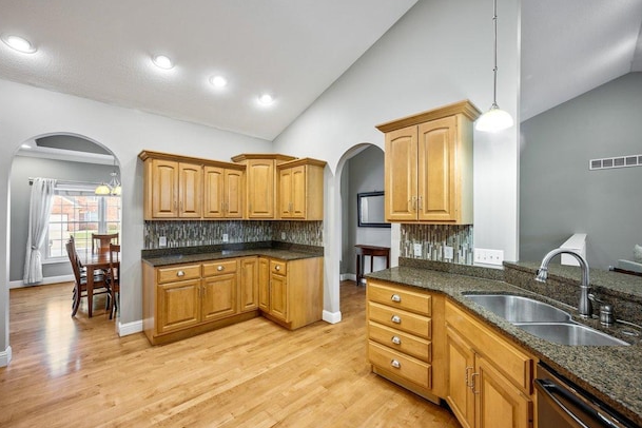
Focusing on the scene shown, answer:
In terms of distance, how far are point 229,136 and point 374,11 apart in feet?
8.56

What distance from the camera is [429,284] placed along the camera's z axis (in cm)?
209

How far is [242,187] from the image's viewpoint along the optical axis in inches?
157

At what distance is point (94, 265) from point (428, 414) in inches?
173

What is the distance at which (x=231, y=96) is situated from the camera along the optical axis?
356 cm

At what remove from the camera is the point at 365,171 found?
18.7 feet

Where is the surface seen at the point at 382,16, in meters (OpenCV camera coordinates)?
(0.65, -2.11, 2.91)

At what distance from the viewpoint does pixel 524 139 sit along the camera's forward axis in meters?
5.03

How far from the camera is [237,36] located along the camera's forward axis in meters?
2.78

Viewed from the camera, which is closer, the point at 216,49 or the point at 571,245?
the point at 216,49

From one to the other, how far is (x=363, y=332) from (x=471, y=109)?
270 cm

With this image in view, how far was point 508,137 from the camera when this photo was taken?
7.30 ft

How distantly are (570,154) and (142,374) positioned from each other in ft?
21.8

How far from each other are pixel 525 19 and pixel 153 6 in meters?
3.40

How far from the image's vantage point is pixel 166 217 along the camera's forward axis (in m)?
3.35

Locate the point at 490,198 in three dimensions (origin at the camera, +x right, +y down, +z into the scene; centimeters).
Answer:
(145, -13, 232)

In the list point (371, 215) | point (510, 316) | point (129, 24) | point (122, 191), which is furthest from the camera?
point (371, 215)

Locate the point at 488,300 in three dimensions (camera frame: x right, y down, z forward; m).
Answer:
(1.20, 0.62, 1.93)

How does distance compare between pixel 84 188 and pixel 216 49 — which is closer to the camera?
pixel 216 49

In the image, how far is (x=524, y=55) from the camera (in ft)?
10.1

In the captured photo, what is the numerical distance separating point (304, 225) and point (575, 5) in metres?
3.75

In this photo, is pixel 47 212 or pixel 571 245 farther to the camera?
pixel 47 212

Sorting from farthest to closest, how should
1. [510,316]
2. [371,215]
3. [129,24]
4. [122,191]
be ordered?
1. [371,215]
2. [122,191]
3. [129,24]
4. [510,316]
